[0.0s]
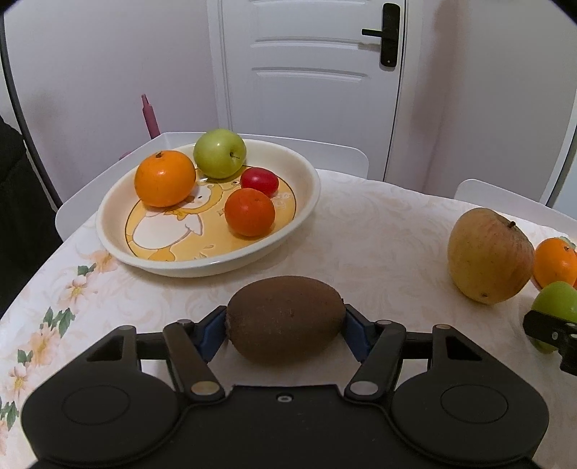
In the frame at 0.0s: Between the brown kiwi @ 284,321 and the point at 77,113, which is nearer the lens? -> brown kiwi @ 284,321
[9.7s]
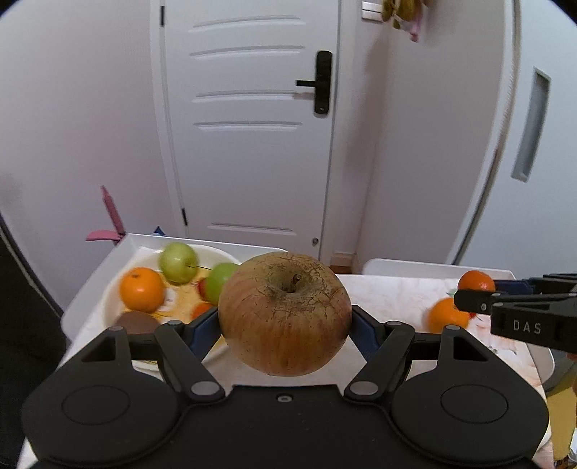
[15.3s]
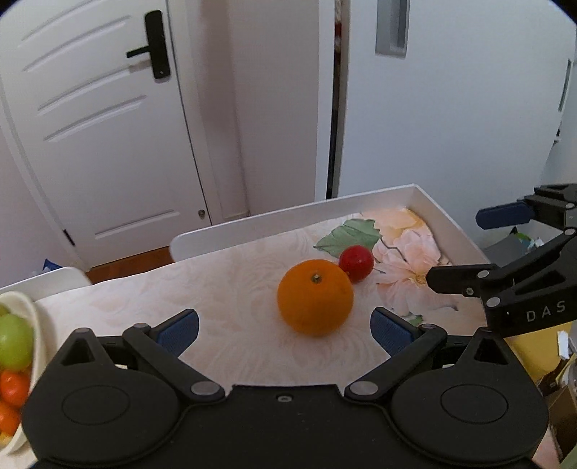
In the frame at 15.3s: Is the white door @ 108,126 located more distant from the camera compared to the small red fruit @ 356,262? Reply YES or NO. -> YES
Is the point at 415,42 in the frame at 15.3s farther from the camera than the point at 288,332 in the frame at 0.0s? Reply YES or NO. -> YES
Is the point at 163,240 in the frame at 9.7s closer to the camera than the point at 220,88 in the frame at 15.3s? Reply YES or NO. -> YES
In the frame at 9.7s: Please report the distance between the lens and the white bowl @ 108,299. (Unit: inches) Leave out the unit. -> 11.6
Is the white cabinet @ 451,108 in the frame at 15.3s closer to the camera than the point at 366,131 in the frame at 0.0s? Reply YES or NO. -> YES
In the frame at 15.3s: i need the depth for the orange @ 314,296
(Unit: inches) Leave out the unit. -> 7.3
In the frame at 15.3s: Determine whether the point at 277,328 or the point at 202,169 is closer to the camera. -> point at 277,328
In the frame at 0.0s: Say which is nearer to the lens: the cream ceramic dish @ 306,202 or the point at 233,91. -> cream ceramic dish @ 306,202
